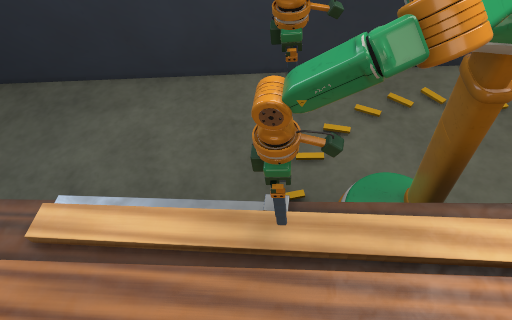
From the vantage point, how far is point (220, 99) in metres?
2.10

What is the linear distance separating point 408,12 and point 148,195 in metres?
1.57

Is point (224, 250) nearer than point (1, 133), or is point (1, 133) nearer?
point (224, 250)

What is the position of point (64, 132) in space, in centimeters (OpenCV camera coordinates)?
(-115.4, -16.6, 206.7)

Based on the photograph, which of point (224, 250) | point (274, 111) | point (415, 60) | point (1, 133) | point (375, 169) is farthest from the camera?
point (1, 133)

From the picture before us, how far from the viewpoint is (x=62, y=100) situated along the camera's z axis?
89.00 inches

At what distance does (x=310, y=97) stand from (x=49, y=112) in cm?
228.5

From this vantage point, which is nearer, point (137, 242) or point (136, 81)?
point (137, 242)

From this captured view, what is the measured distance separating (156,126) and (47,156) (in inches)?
24.94

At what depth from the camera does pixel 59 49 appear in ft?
7.15

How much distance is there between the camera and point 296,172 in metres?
1.70

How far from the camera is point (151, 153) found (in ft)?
6.19

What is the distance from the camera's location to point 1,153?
2013mm

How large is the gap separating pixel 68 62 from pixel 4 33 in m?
0.37

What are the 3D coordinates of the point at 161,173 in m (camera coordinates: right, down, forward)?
(-0.494, 0.071, 1.792)

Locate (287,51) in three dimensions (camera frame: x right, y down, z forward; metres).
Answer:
(0.059, -0.202, 0.639)

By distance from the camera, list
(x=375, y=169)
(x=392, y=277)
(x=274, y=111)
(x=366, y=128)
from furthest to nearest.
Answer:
(x=366, y=128) > (x=375, y=169) > (x=392, y=277) > (x=274, y=111)

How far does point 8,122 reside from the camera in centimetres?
218.1

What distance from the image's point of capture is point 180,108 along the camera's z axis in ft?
6.85

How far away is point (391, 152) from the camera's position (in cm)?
171.7

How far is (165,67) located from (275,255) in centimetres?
187.9

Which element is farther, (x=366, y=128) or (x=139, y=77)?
(x=139, y=77)

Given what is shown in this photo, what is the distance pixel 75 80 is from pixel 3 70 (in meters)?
0.49
